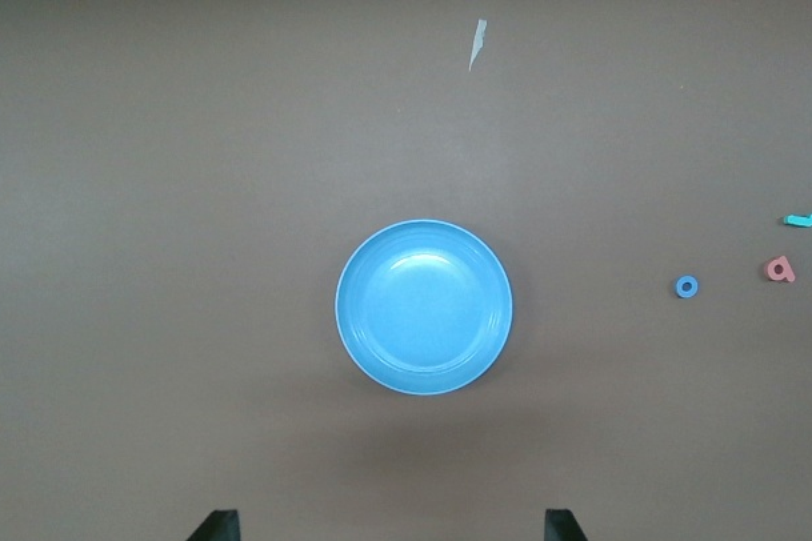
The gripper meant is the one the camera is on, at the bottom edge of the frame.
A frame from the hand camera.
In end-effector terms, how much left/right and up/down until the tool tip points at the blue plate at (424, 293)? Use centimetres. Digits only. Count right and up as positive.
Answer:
(+0.7, +6.1)
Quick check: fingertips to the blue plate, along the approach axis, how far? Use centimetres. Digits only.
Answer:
43.2
